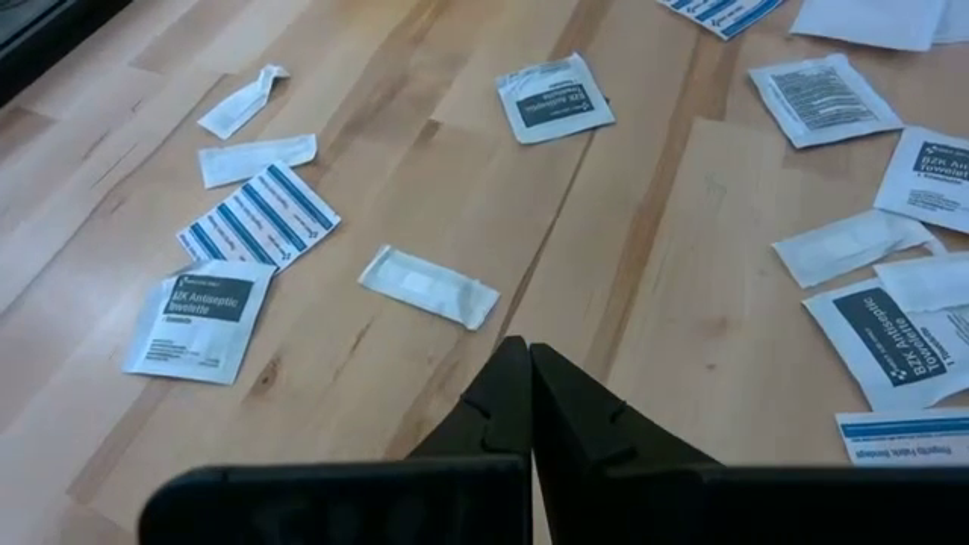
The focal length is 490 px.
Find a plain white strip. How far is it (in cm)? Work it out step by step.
Position in the image: (429, 285)
Endpoints: (420, 308), (438, 265)
Span in the image = √((438 - 420)² + (308 - 265)²) = 47 px
Real span ≈ 2.1 cm
Distance = focal length · real span / span in the image = 490 · 2.1 / 47 = 21.9 cm
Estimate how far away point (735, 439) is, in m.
0.169
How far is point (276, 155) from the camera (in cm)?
26.1
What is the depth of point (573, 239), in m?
0.217
